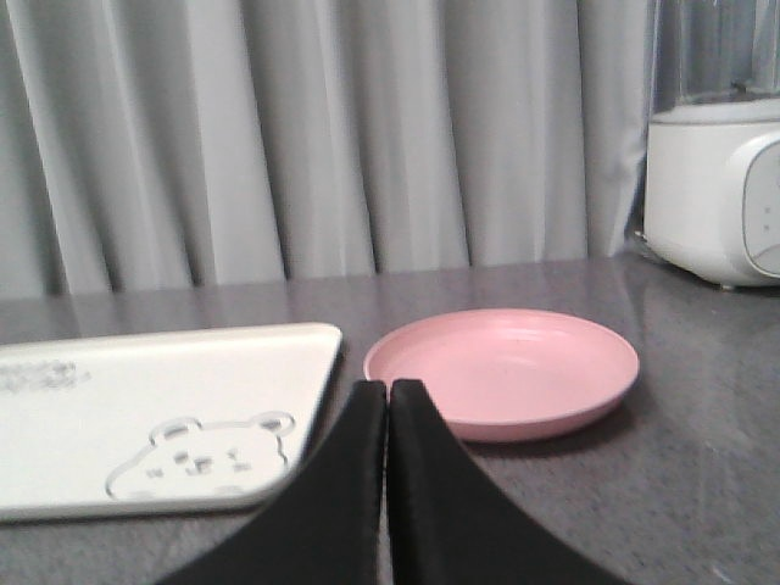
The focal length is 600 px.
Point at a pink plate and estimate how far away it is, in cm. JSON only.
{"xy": [502, 367], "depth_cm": 48.7}
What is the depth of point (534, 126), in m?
0.768
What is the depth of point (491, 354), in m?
0.510
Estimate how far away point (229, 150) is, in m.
0.789
